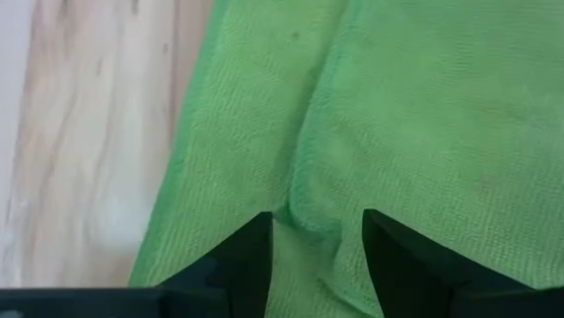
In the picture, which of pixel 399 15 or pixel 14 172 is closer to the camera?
pixel 14 172

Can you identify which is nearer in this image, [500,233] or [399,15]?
[500,233]

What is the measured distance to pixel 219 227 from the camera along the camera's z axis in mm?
118

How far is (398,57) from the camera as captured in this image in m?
0.138

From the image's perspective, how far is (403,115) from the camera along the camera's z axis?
13.2cm

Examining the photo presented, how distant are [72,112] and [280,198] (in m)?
0.086

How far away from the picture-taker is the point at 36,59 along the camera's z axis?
125 mm

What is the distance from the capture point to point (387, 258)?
8.3 cm

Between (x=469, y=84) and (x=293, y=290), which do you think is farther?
(x=469, y=84)

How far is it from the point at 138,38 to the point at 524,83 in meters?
0.162

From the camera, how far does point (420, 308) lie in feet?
0.220

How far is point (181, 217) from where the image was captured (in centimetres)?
11.7

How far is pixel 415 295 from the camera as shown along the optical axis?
0.069m

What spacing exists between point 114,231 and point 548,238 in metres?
0.161

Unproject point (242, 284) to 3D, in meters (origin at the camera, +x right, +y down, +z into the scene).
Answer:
(-0.008, 0.026, 0.064)

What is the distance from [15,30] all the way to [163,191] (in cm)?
8.6

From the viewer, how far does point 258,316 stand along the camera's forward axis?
0.080 metres

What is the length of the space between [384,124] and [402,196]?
0.097ft

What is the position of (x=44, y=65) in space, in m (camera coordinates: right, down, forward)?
(-0.092, -0.036, 0.125)

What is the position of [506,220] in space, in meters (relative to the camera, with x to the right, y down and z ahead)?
(0.087, 0.024, 0.121)

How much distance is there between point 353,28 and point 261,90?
0.162 feet
